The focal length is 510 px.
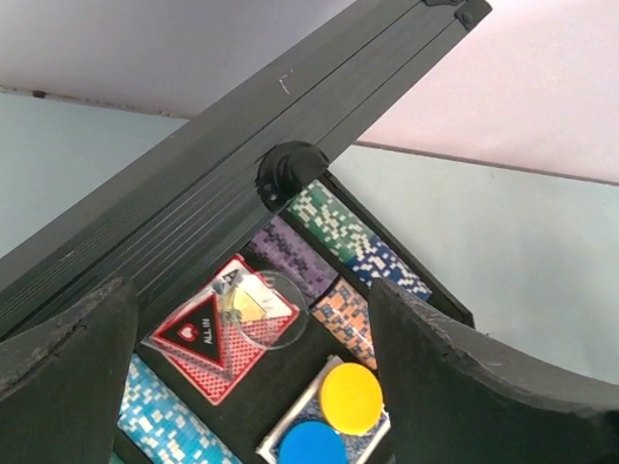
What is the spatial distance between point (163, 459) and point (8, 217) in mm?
227

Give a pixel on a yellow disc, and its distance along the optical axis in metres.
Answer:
(351, 398), 0.372 metres

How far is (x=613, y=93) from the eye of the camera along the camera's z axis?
0.493 meters

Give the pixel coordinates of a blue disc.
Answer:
(311, 459)

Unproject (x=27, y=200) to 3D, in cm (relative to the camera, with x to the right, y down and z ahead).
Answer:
(-23.2, -2.6, 39.3)

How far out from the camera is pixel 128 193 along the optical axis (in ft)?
0.494

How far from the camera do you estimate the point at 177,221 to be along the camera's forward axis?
0.517 feet

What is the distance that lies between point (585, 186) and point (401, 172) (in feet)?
0.855

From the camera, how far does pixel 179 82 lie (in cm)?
44.1

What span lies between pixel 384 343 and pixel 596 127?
51.4 cm

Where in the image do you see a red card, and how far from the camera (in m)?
(214, 340), 0.343 m

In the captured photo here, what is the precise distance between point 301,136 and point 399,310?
0.089 meters

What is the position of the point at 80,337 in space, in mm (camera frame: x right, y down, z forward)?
(-47, 22, 99)

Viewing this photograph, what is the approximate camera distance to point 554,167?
0.627 meters

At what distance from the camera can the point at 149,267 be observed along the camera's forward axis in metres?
0.151

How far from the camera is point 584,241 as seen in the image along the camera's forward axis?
0.616 meters

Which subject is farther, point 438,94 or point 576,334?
point 576,334

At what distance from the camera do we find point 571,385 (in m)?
0.076

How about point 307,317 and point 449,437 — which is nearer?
point 449,437

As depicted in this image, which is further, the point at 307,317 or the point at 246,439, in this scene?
the point at 307,317
